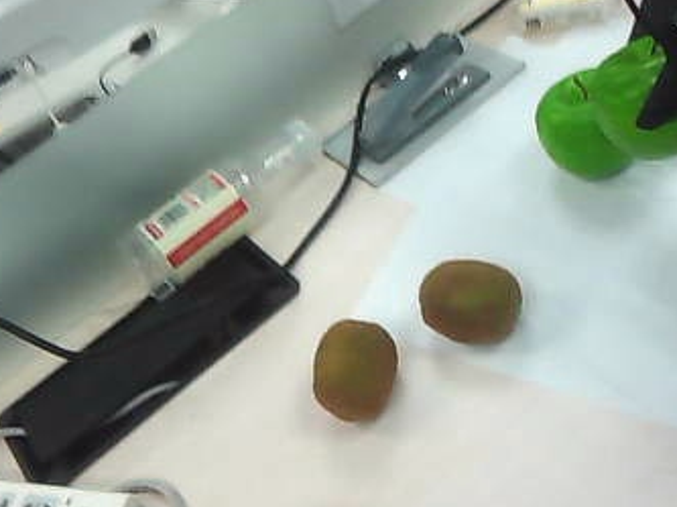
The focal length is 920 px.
Operator: I'm curious how wide the bottle is.
Robot: 6.4cm
Operator: Give me the longest visible dimension of the bottle.
Robot: 19.3cm
Operator: Let me know the depth of the bottle.
Robot: 78.4cm
